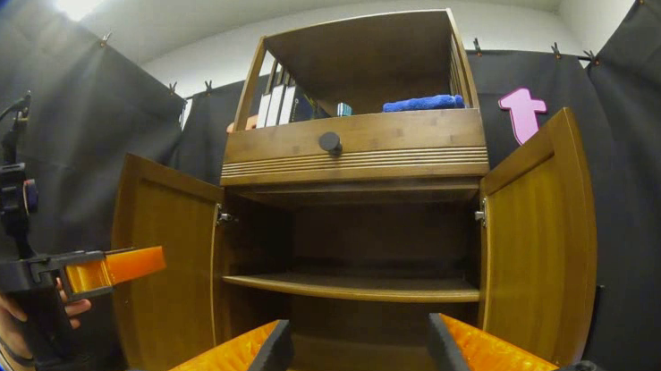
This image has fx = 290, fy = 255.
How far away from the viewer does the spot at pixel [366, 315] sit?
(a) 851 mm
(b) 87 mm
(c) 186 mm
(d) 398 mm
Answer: a
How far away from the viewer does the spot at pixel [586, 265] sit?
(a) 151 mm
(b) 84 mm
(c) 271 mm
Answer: a
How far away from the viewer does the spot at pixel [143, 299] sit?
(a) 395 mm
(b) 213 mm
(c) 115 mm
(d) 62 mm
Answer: a
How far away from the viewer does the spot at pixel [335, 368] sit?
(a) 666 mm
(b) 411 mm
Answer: a
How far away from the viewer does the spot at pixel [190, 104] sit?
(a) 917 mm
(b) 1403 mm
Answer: b
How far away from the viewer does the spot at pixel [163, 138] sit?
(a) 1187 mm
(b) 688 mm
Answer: a
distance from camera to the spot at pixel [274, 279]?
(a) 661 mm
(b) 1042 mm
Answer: a
